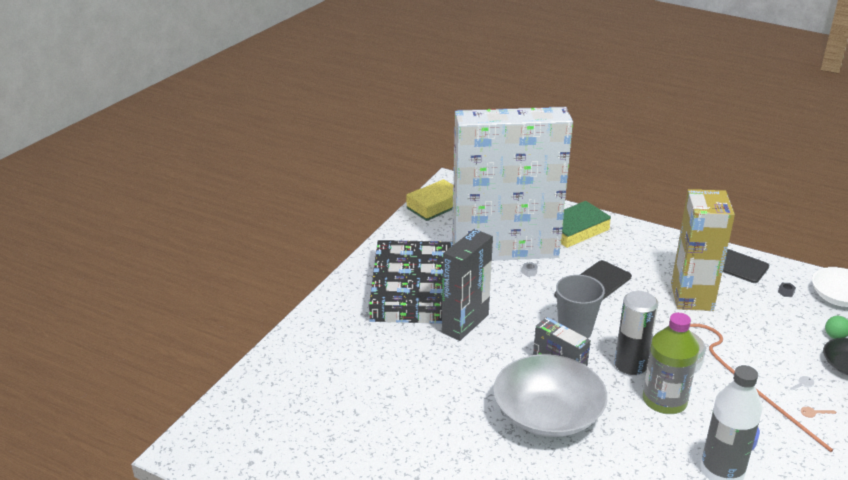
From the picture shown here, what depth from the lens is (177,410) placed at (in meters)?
2.365

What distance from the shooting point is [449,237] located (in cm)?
187.5

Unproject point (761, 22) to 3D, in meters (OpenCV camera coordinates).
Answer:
(1.561, -1.006, 4.520)

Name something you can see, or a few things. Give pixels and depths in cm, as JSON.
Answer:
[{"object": "bottle", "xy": [733, 427], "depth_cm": 129.8}]

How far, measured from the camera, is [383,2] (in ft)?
15.474

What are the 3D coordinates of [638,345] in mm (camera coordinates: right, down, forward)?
(331, 163, 1508)

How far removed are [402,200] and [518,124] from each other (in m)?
1.547

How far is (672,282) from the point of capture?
173.8 cm

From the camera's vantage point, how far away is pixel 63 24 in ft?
11.353

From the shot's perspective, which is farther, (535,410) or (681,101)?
(681,101)

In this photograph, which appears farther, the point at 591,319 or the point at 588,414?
the point at 591,319

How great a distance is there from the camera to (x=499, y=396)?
4.783 ft

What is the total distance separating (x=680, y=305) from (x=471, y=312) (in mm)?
370

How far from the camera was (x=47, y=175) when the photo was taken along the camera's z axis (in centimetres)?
331.0

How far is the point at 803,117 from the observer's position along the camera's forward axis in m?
3.703

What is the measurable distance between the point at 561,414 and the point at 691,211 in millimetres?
412

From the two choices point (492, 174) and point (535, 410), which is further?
point (492, 174)

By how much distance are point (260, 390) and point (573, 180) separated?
198.7 cm
